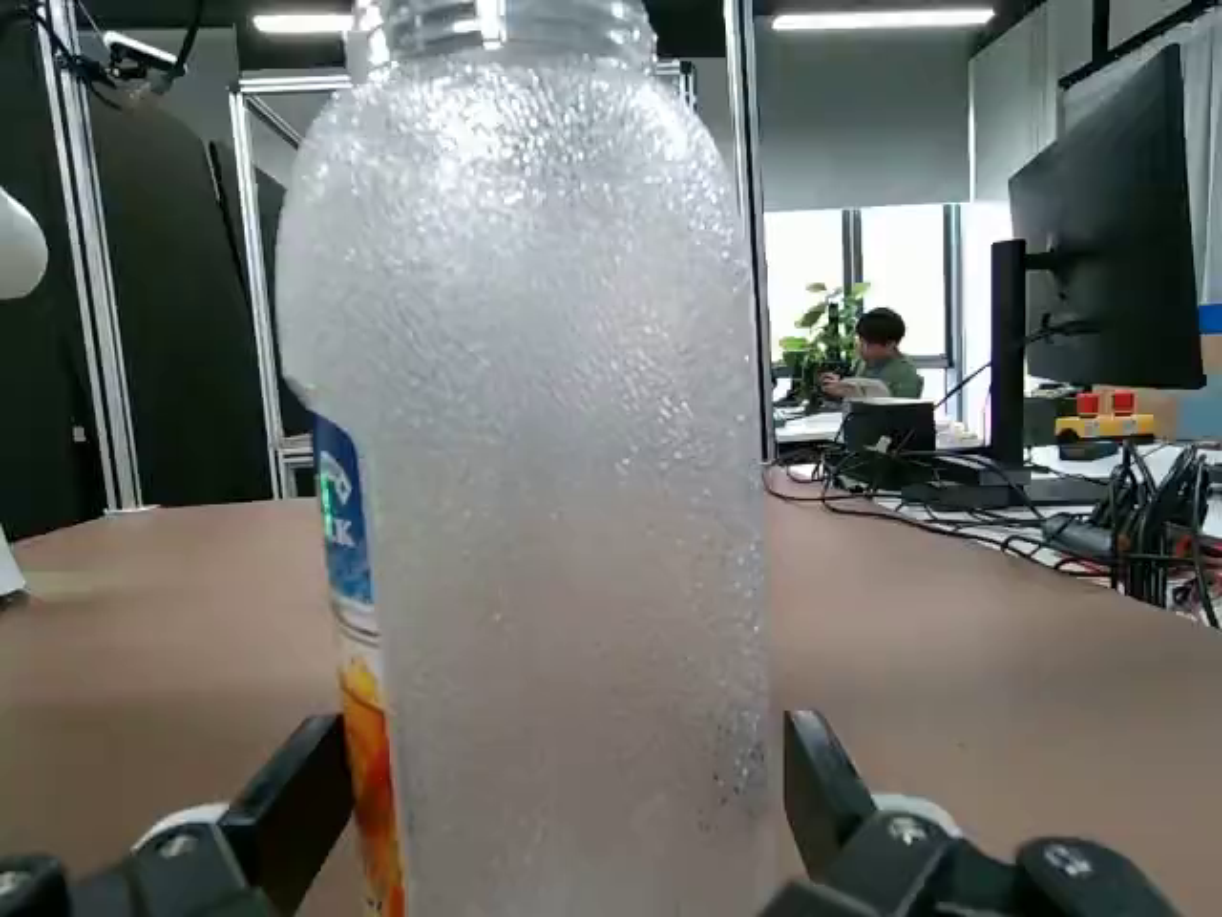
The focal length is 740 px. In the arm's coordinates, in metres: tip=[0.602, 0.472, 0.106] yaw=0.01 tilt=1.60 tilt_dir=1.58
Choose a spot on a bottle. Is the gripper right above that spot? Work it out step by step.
Bottle: at (543, 442)
Spot straight below the gripper: below the picture
Offset right in the picture ≈ 0.002 m
Offset up in the picture ≈ -0.041 m (as if seen from straight overhead; perspective puts the point's pixel above the landing spot)
Picture right, in the arm's axes = (cos(yaw), sin(yaw)) = (cos(0.01), sin(0.01)) = (1.000, 0.010)
Picture up, in the arm's axes = (-sin(yaw), cos(yaw)) = (-0.010, 1.000)
Move = offset right × picture right + offset up × picture up = 0.002 × (1.000, 0.010) + (-0.041) × (-0.010, 1.000) = (0.002, -0.041) m
Target = tip + move = (0.602, 0.472) + (0.002, -0.041) = (0.604, 0.431) m
Distance to move = √(0.002² + (-0.041)²) = 0.041 m
Lined up (within 0.02 m)? 0.041 ≥ 0.02, so no
